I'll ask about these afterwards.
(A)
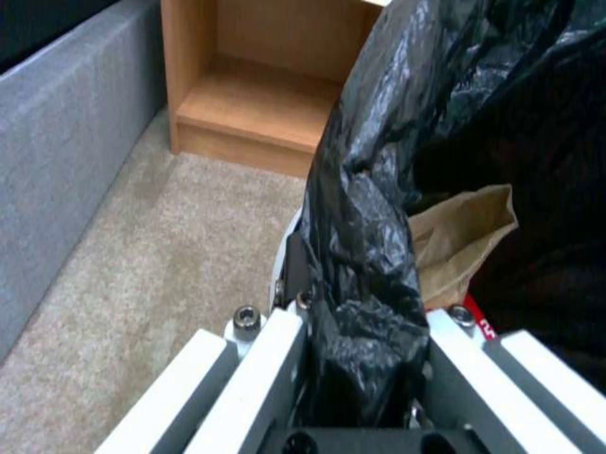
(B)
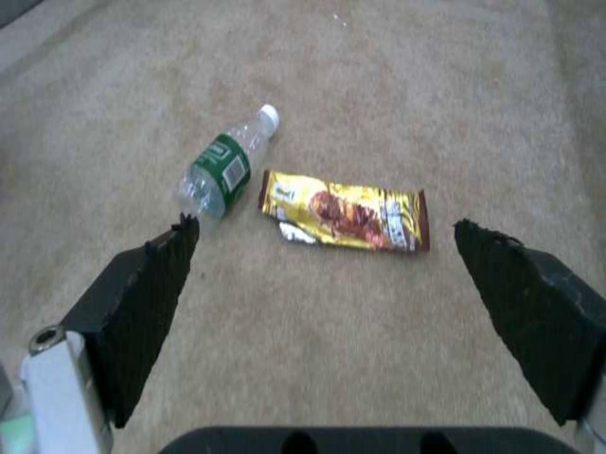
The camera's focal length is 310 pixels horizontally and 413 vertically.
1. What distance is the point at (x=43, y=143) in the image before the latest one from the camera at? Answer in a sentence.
The point at (x=43, y=143) in the image before the latest one has a depth from the camera of 36.0 centimetres.
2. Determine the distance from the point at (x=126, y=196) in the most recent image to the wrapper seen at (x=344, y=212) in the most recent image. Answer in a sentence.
The estimated distance from the wrapper seen at (x=344, y=212) in the most recent image to the point at (x=126, y=196) in the most recent image is 29.9 centimetres.
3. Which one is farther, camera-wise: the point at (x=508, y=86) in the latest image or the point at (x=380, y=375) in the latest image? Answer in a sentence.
Ranking the point at (x=508, y=86) in the latest image and the point at (x=380, y=375) in the latest image by depth, the farther comes out as the point at (x=508, y=86) in the latest image.
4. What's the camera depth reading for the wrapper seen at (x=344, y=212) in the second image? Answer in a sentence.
The camera is separated from the wrapper seen at (x=344, y=212) in the second image by 38.2 centimetres.
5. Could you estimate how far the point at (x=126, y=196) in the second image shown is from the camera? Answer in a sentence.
Measured from the camera, the point at (x=126, y=196) in the second image shown is 42.4 centimetres away.
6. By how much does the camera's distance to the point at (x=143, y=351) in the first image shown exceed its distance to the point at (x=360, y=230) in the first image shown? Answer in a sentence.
Behind the point at (x=360, y=230) in the first image shown, at a greater camera distance, sits the point at (x=143, y=351) in the first image shown, by 29.0 centimetres.
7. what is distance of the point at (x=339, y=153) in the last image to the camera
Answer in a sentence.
The range from the camera to the point at (x=339, y=153) in the last image is 45.3 centimetres.
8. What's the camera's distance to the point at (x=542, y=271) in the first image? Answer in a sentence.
The camera depth at the point at (x=542, y=271) in the first image is 20.6 centimetres.
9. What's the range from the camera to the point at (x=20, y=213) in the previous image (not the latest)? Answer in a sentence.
From where the picture was taken, the point at (x=20, y=213) in the previous image (not the latest) is about 33.8 centimetres away.
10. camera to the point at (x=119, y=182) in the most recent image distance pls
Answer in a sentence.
From where the picture was taken, the point at (x=119, y=182) in the most recent image is about 43.9 centimetres away.
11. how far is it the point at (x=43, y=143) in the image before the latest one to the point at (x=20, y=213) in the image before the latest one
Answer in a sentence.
Taking depth into account, the point at (x=43, y=143) in the image before the latest one and the point at (x=20, y=213) in the image before the latest one are 6.7 centimetres apart.
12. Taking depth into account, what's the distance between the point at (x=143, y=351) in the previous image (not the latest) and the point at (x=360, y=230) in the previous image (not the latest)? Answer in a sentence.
The real-world distance between the point at (x=143, y=351) in the previous image (not the latest) and the point at (x=360, y=230) in the previous image (not the latest) is approximately 37.9 centimetres.
